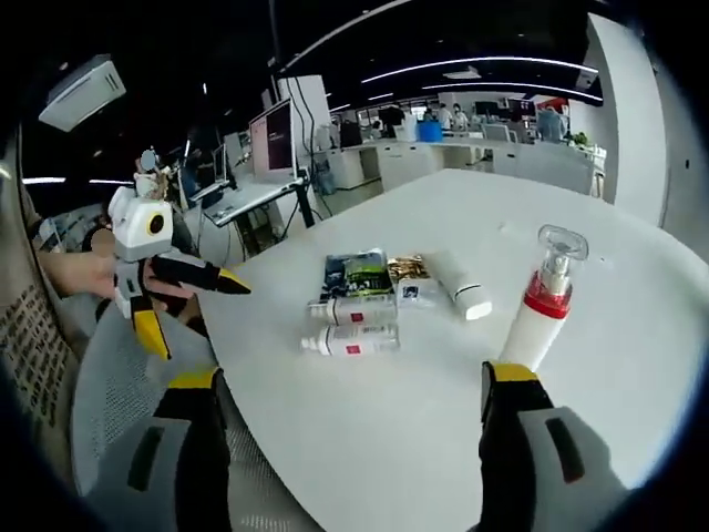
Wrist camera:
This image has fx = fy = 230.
<question>From the camera, how far is the white table at pixel 365,443?
1: 10.7 centimeters
2: 16.9 centimeters</question>
<answer>2: 16.9 centimeters</answer>
<question>Where along the depth axis is the white tube at pixel 463,295, counting from the camera?
1: 15.0 centimeters
2: 4.5 centimeters
3: 27.3 centimeters
4: 8.2 centimeters</question>
<answer>3: 27.3 centimeters</answer>
<question>Is the point at 423,185 more in the foreground than the point at 496,232?
1: Yes
2: No</question>
<answer>2: No</answer>
<question>Which of the two, the point at 360,345 or the point at 422,124, is further from the camera?
1: the point at 360,345
2: the point at 422,124</question>
<answer>2: the point at 422,124</answer>
